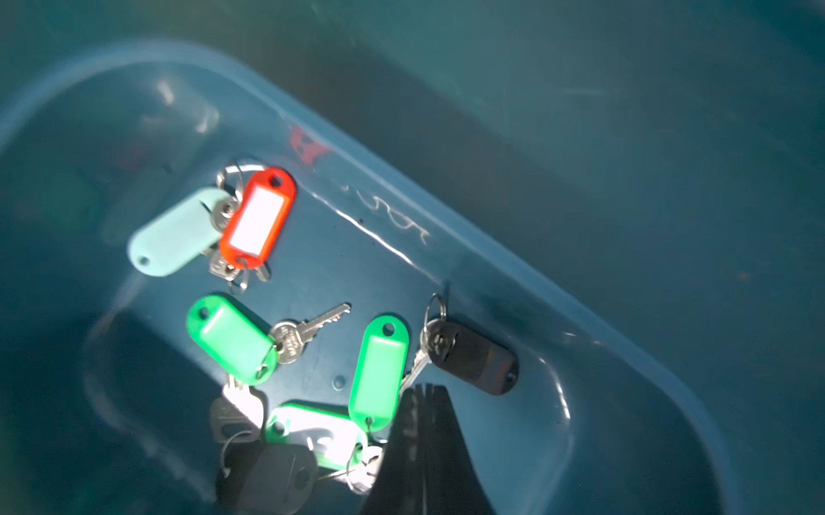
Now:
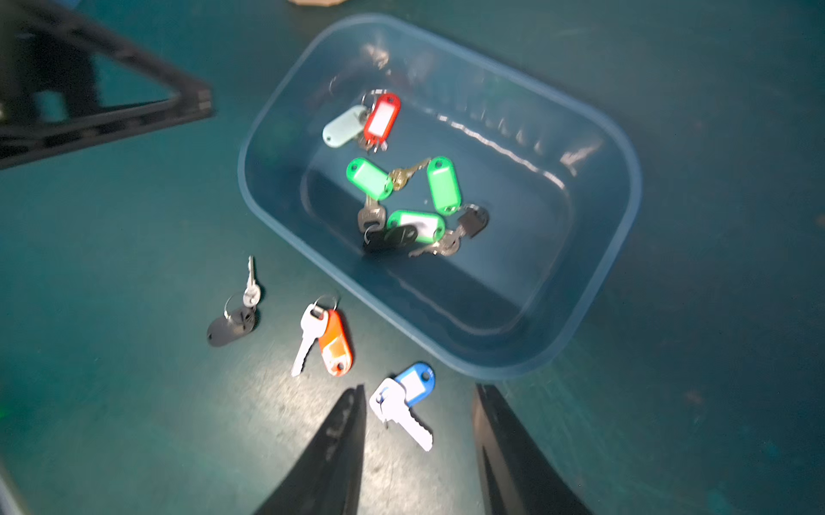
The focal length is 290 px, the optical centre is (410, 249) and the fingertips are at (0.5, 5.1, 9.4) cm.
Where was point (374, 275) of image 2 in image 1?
out of view
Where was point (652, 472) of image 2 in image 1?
out of view
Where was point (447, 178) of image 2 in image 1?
[392, 359]
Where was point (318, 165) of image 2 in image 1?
[132, 301]
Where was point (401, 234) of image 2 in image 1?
[287, 470]
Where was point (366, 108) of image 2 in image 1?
[228, 195]
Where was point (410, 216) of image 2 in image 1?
[310, 417]
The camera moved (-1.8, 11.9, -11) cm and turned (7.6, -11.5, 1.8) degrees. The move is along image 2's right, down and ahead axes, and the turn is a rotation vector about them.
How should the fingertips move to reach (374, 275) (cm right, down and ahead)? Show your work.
Same point in image 1: out of view, so can't triangulate
Depth ≈ 23.1 cm
Right of the camera ≈ -2.9 cm
Down from the camera ≈ 1.9 cm
Offset = (right, down, depth) − fingertips = (-2.9, 1.9, 23.1) − (0.5, 5.1, 9.4) = (-3.4, -3.2, 13.7) cm
If I closed now, would that point be between the fingertips? no
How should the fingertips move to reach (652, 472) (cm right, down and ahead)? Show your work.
Same point in image 1: out of view, so can't triangulate
Depth ≈ 18.8 cm
Right of the camera ≈ 15.7 cm
Down from the camera ≈ 13.6 cm
Offset = (right, down, depth) − fingertips = (15.7, 13.6, 18.8) − (0.5, 5.1, 9.4) = (15.2, 8.5, 9.4) cm
If I closed now, would that point be between the fingertips? no
